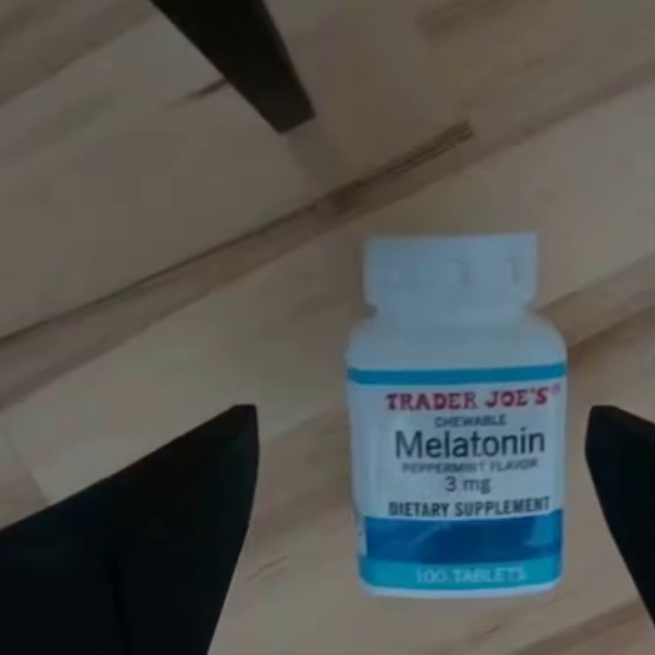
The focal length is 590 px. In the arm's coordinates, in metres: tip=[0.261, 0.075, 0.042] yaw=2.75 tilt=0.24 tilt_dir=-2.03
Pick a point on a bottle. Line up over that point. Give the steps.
Bottle: at (457, 370)
Where the gripper would land: (426, 416)
Gap right in the image: about 0.007 m
Gap up in the image: about 0.010 m
Image right, in the arm's axes = (cos(yaw), sin(yaw)) = (cos(2.75), sin(2.75)) = (-0.924, 0.382)
Image up, in the arm's axes = (-sin(yaw), cos(yaw)) = (-0.382, -0.924)
Move = gap right * image right + gap up * image up = 0.007 * (-0.924, 0.382) + 0.010 * (-0.382, -0.924) = (-0.010, -0.007) m
Target = tip + move = (0.261, 0.075) + (-0.010, -0.007) = (0.251, 0.068) m
Distance to move = sqrt((-0.010)^2 + (-0.007)^2) = 0.012 m
Already lined up (within 0.02 m)? 0.012 < 0.02, so yes
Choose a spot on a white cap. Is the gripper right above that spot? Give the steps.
White cap: at (424, 272)
Where the gripper would land: (426, 416)
Gap right in the image: about -0.001 m
Gap up in the image: about 0.030 m
Image right, in the arm's axes = (cos(yaw), sin(yaw)) = (cos(2.75), sin(2.75)) = (-0.924, 0.382)
Image up, in the arm's axes = (-sin(yaw), cos(yaw)) = (-0.382, -0.924)
Move = gap right * image right + gap up * image up = -0.001 * (-0.924, 0.382) + 0.030 * (-0.382, -0.924) = (-0.011, -0.028) m
Target = tip + move = (0.261, 0.075) + (-0.011, -0.028) = (0.250, 0.047) m
Distance to move = sqrt((-0.011)^2 + (-0.028)^2) = 0.030 m
Lined up (within 0.02 m)? 0.030 >= 0.02, so no
